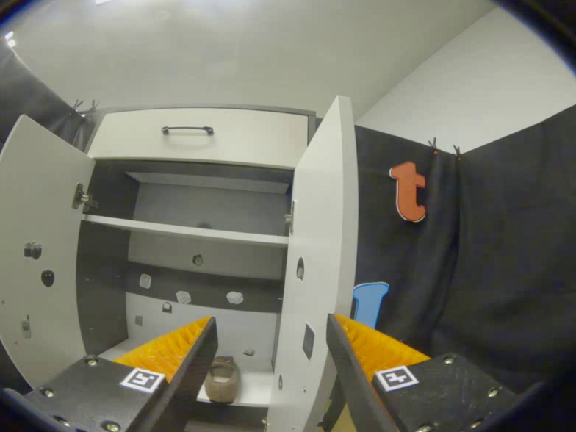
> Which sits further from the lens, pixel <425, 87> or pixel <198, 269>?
pixel <425, 87>
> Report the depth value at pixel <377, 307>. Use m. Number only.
0.692
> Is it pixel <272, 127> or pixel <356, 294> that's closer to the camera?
pixel <272, 127>
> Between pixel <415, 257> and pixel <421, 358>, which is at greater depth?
pixel <415, 257>
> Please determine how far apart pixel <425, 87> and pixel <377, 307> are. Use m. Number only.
1.793
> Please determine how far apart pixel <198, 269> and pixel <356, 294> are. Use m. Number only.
0.496
